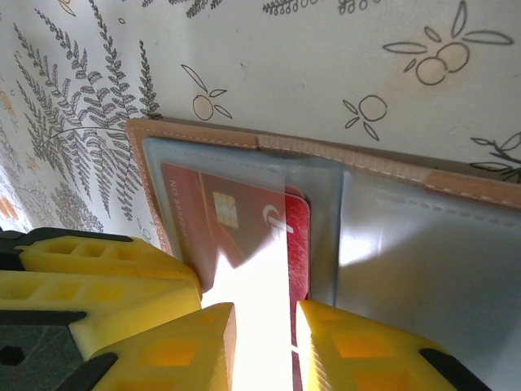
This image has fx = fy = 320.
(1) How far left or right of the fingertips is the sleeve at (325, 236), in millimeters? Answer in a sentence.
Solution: The side offset from the fingertips to the sleeve at (325, 236) works out to 14 mm right.
